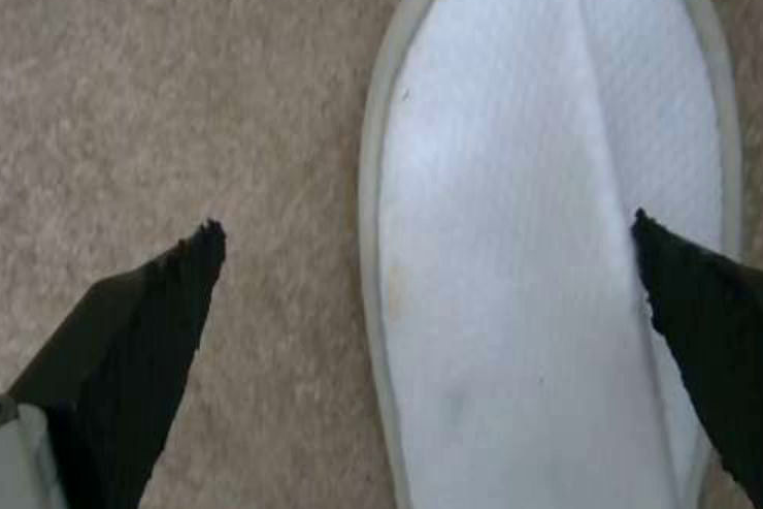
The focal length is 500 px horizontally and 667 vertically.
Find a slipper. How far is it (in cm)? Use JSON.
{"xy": [555, 232], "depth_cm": 13.5}
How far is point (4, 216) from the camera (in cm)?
17.7
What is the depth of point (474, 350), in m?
0.15
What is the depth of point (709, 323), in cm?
9.8
